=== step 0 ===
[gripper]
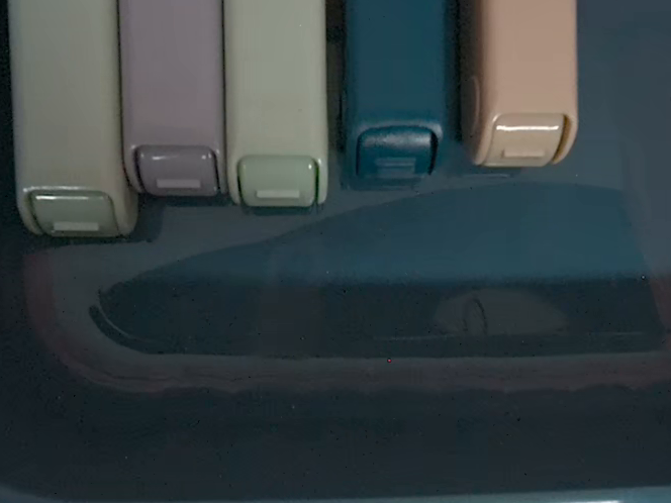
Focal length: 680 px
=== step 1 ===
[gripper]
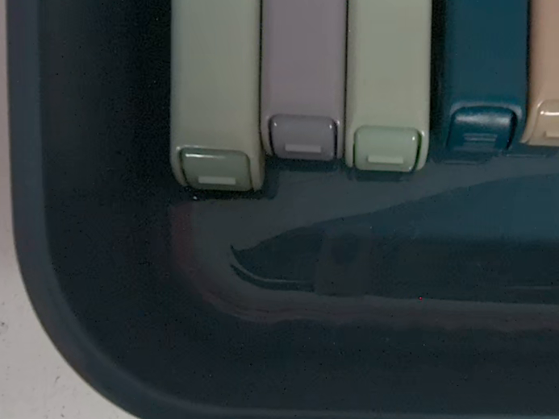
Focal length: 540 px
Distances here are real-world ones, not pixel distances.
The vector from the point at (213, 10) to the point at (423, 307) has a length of 11.9 cm.
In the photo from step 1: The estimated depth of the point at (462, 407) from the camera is 13.4 cm.
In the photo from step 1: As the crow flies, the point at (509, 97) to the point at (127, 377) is 13.8 cm.
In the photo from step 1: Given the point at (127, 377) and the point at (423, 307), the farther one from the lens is the point at (423, 307).
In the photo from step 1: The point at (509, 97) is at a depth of 17.2 cm.
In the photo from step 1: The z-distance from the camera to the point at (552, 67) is 17.1 cm.
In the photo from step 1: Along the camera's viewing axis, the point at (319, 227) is 20.5 cm out.
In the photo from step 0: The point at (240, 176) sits 19.2 cm from the camera.
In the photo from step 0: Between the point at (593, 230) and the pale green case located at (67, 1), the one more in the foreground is the pale green case located at (67, 1).
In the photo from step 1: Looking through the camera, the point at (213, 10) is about 18.9 cm away.
